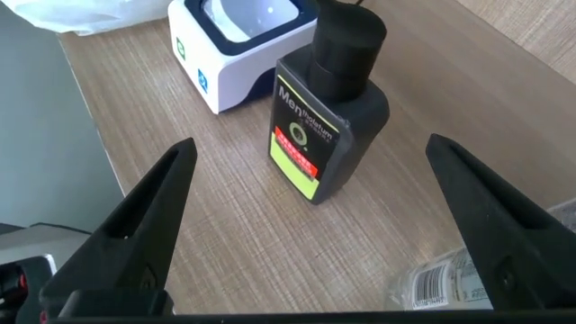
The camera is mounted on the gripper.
Query: How far off is point [370, 16] from whoever took this picture?
Result: 146 mm
Query: What's the distance to point [417, 101] from the camera position?
Result: 298 mm
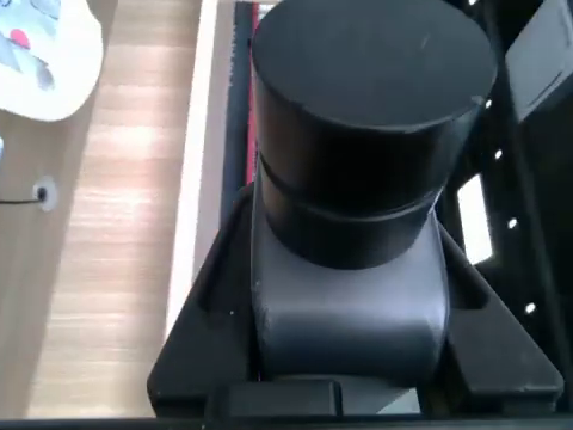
Query: How far off is point [461, 375] from whoever took this picture?
Result: 69 mm
Query: What's the distance to point [110, 378] from the camera position?
Result: 562 mm
